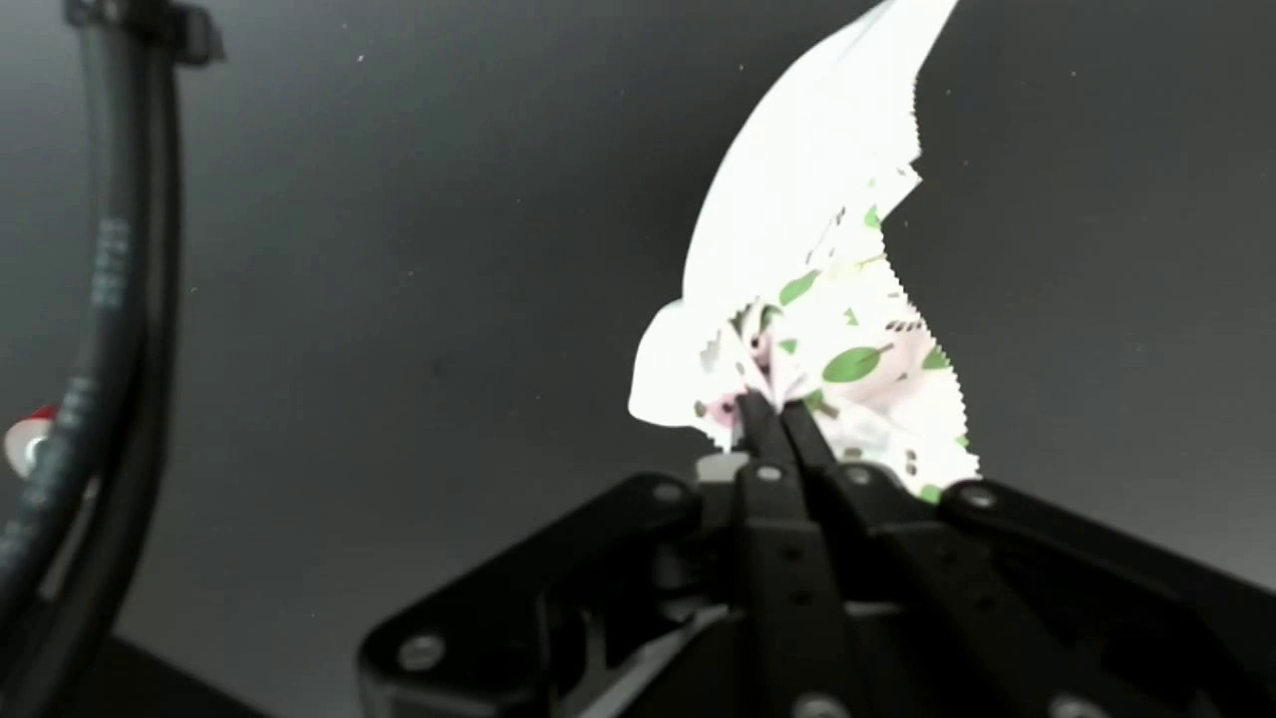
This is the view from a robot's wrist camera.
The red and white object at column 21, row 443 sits 38.7 centimeters from the camera.
